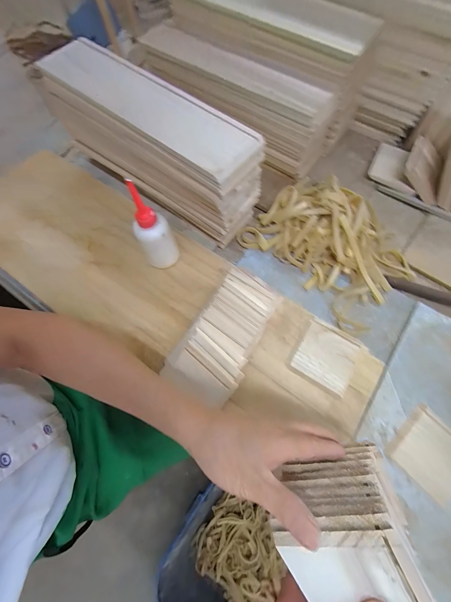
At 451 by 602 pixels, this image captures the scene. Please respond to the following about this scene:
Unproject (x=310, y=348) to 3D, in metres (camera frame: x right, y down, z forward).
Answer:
(0.137, 0.076, 0.380)

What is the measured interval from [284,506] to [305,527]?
0.058ft

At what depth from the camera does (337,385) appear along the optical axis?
365 mm

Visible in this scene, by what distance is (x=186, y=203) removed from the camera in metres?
0.40

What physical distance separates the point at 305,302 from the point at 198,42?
580 millimetres

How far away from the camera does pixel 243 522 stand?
81.2cm

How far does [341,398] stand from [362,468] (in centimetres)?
14.9

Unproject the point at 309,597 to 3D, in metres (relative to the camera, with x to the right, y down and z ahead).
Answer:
(0.073, 0.256, 0.204)

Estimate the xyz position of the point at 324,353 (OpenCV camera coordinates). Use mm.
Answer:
(158, 84, 379)

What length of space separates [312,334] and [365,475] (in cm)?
20.5

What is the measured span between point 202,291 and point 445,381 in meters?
0.41

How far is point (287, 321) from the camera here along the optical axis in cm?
40.7

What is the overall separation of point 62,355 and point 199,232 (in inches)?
12.37

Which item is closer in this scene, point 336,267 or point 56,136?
point 336,267

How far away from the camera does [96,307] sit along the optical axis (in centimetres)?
42.2

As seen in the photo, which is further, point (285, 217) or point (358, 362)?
point (285, 217)

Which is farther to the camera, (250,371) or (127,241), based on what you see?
(127,241)

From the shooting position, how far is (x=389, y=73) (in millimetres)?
426

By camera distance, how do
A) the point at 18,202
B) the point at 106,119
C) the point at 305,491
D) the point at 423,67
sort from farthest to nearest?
the point at 18,202, the point at 423,67, the point at 106,119, the point at 305,491

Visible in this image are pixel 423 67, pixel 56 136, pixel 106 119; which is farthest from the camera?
pixel 56 136

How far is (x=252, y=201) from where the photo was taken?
0.40m

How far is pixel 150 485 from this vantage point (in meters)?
0.88

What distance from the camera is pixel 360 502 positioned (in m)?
0.19
